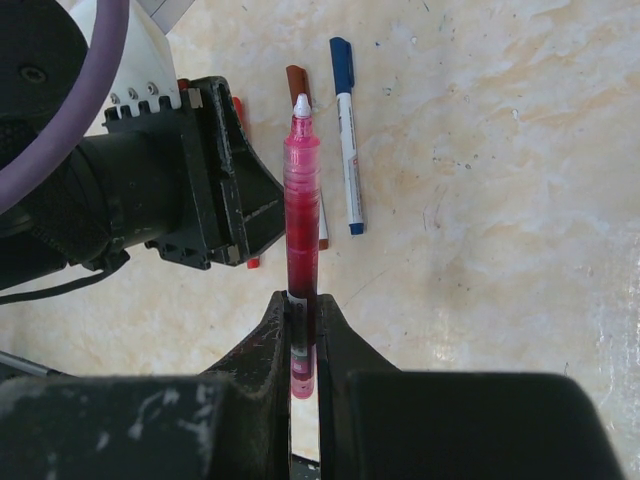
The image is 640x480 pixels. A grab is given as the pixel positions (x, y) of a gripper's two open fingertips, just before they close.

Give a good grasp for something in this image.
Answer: [[331, 141], [371, 132]]

